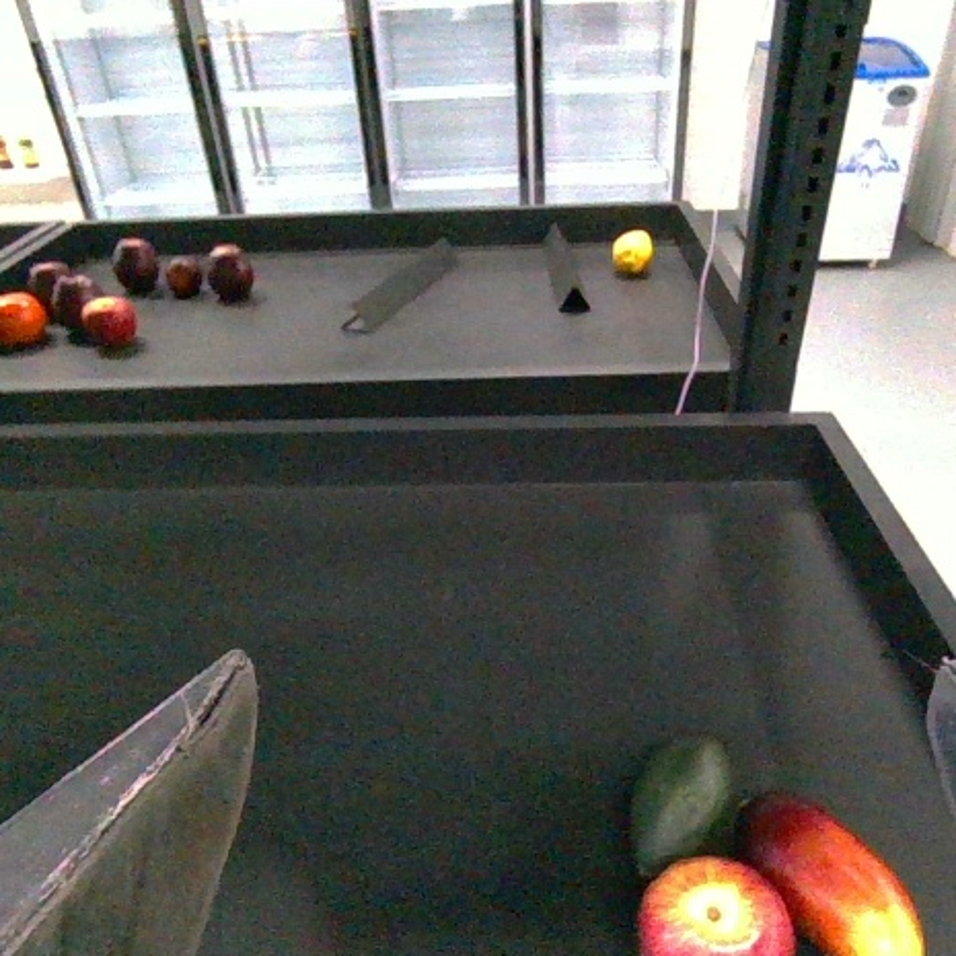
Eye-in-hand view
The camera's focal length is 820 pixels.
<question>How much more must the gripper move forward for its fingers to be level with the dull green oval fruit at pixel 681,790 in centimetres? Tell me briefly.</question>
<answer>Estimated 26.7 centimetres.</answer>
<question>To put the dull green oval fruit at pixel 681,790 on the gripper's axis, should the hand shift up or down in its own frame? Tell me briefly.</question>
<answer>Shift down.</answer>
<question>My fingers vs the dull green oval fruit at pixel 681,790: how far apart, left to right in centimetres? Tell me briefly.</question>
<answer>From here, 8.6 centimetres to the right.</answer>
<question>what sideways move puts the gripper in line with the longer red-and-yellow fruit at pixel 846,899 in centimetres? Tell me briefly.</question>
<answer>Maybe 16.5 centimetres to the right.</answer>
